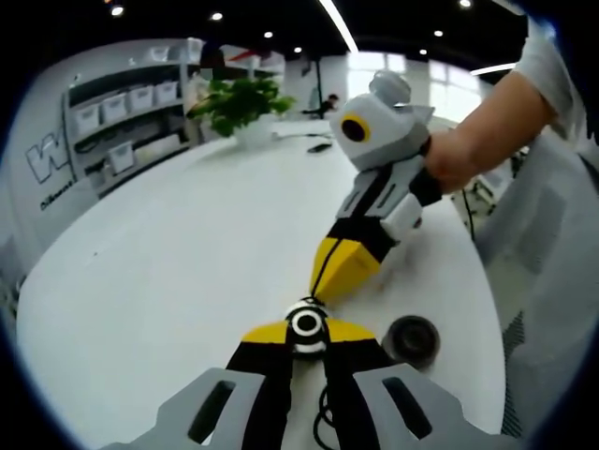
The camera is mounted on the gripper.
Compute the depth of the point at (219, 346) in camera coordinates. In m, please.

About 0.124 meters

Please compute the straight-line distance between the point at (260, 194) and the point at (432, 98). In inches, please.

About 200.4 inches

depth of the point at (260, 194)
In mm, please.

About 337 millimeters

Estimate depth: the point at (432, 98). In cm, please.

About 311.6 centimeters

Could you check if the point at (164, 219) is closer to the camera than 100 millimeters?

No

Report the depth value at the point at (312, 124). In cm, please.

About 124.6 centimeters

